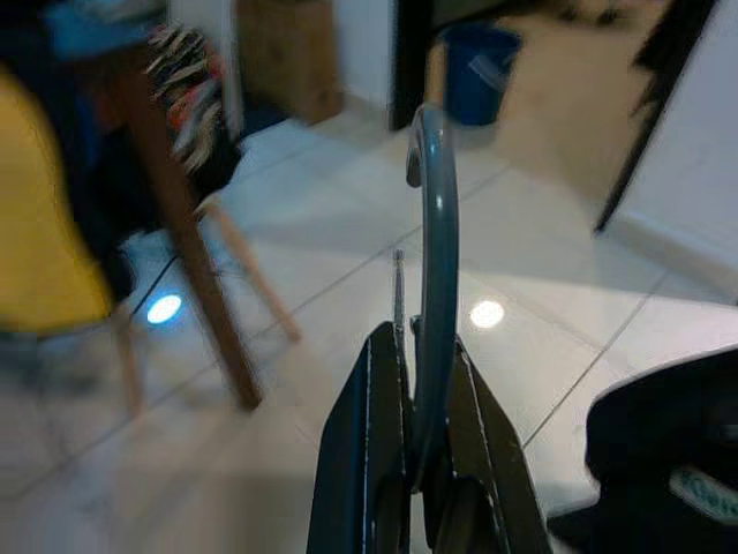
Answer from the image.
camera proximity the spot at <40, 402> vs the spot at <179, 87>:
spot at <179, 87>
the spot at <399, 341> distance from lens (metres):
0.09
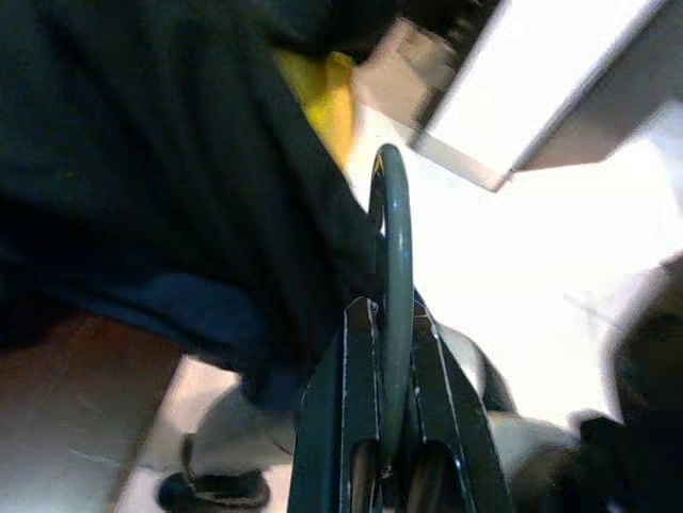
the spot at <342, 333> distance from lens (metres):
0.08
